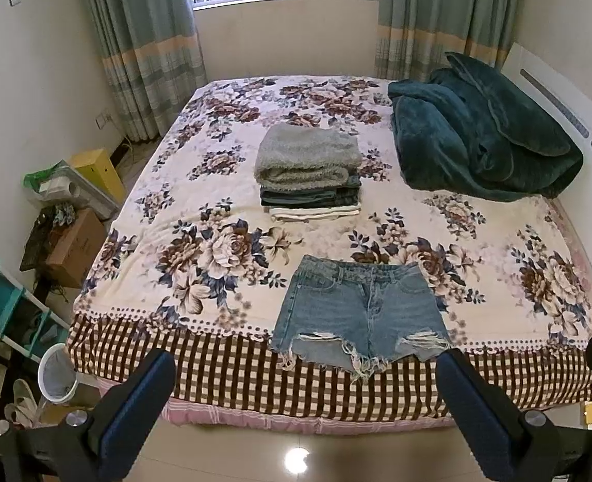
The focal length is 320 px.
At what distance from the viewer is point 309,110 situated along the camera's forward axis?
1.503m

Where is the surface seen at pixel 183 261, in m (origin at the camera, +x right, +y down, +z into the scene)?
(-0.360, 0.064, 0.966)

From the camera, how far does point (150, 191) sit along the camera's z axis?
123.0 centimetres

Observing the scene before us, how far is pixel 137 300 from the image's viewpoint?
881mm

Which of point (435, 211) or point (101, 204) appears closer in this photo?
point (435, 211)

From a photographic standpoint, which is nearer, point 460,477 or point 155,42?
point 460,477

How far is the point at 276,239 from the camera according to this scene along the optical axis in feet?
3.302

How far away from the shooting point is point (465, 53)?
62.38 inches

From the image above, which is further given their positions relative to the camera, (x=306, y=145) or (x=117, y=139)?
(x=117, y=139)

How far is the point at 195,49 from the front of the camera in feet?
5.949

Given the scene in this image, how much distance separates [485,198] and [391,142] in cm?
47.5

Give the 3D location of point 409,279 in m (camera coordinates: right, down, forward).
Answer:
(0.335, 0.110, 0.880)

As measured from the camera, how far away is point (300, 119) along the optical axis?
57.34 inches

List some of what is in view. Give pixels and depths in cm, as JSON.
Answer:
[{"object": "dark green blanket", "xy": [477, 145], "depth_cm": 102.6}]

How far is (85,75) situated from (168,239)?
1.741m

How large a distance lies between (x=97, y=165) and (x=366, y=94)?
166.3 centimetres

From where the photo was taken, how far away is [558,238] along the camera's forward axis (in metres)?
0.960

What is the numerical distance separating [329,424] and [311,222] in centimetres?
62.7
